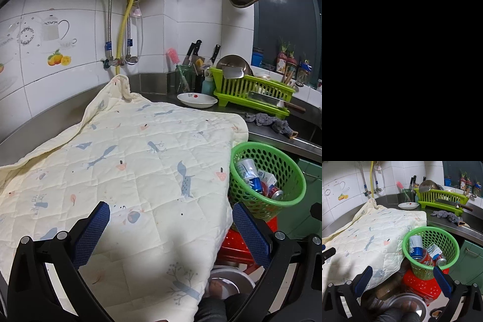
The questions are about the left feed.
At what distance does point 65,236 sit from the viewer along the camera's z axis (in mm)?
65

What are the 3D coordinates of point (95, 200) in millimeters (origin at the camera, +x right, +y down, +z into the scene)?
(-118, 71, 251)

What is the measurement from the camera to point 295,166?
0.357 metres

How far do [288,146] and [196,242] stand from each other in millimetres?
498

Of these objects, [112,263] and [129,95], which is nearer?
[112,263]

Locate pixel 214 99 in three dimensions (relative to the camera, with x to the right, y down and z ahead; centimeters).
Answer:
(24.7, -28.6, 64.0)

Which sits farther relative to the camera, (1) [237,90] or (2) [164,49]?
(2) [164,49]

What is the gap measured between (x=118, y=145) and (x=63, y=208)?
213 mm

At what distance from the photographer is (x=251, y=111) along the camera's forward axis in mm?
620

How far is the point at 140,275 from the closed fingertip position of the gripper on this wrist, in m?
0.123

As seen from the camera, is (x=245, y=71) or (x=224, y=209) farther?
(x=245, y=71)

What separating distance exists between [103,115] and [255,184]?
0.567 metres

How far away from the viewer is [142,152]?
359mm

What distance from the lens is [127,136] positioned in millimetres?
418

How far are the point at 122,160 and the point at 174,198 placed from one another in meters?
0.152

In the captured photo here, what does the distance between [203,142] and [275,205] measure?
0.797ft

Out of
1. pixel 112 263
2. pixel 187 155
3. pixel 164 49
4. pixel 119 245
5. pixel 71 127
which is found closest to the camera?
pixel 112 263

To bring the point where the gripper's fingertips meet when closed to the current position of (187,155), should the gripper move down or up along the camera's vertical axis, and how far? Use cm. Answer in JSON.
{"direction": "up", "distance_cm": 4.7}

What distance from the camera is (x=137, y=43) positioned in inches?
25.50

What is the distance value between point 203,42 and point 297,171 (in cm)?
87.3

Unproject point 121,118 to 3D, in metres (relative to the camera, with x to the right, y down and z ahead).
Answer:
(-0.143, -0.151, 0.519)

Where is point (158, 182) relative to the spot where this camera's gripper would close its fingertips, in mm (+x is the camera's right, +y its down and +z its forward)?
(-13, 7, 154)

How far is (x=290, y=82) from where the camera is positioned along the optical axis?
1.910 ft

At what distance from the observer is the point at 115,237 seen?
0.653 feet

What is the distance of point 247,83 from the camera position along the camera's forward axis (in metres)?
0.525

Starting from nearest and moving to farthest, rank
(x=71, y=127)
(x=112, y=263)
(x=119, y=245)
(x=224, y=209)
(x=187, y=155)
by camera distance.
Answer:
(x=112, y=263) < (x=119, y=245) < (x=224, y=209) < (x=187, y=155) < (x=71, y=127)

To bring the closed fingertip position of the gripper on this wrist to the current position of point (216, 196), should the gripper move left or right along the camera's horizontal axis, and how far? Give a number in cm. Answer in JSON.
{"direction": "right", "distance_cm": 9.2}
